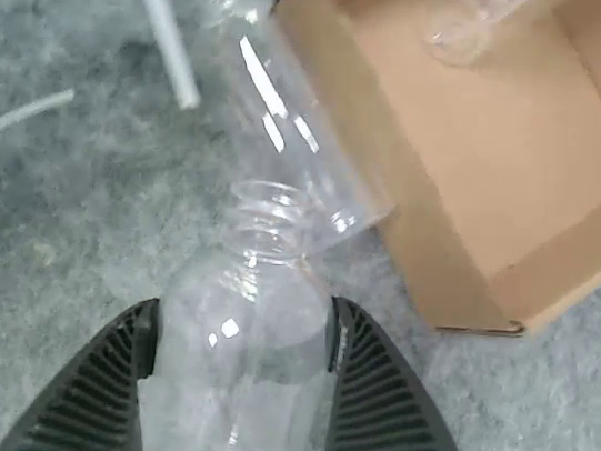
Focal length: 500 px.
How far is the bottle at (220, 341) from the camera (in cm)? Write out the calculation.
Actual span ≈ 4.3 cm
Endpoints: (160, 337), (327, 349)
Span in the image = √((327 - 160)² + (349 - 337)²) = 167 px
Depth = focal length · actual span / span in the image = 500 · 4.3 / 167 = 12.9 cm
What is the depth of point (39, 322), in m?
0.181
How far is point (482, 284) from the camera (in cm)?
17.3
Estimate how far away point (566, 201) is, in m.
0.250
